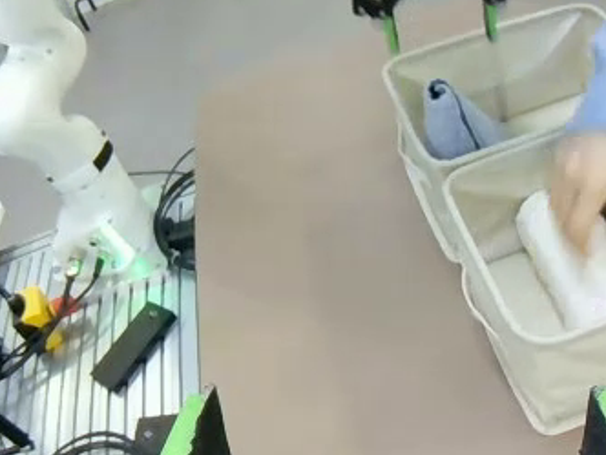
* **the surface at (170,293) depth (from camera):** 103.3 centimeters
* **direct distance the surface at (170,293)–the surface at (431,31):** 60.2 centimeters
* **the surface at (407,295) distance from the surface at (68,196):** 59.6 centimeters
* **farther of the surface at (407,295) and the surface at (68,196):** the surface at (68,196)
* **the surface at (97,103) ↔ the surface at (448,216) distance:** 292.5 centimeters
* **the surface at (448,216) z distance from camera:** 66.3 centimeters
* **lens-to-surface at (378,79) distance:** 99.6 centimeters
